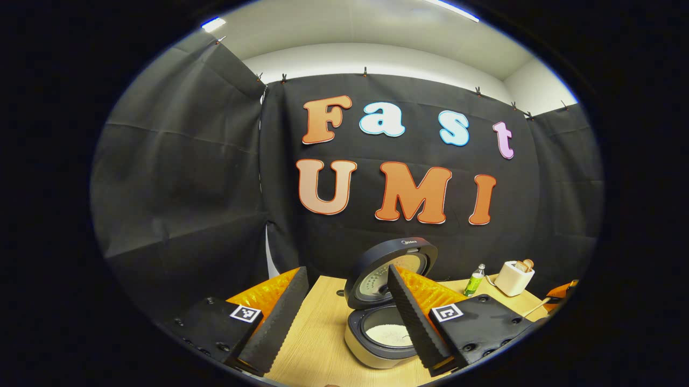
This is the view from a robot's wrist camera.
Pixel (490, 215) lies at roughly 71.3 centimeters from the camera.
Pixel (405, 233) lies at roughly 81.2 centimeters from the camera.
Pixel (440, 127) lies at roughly 75.3 centimeters from the camera.
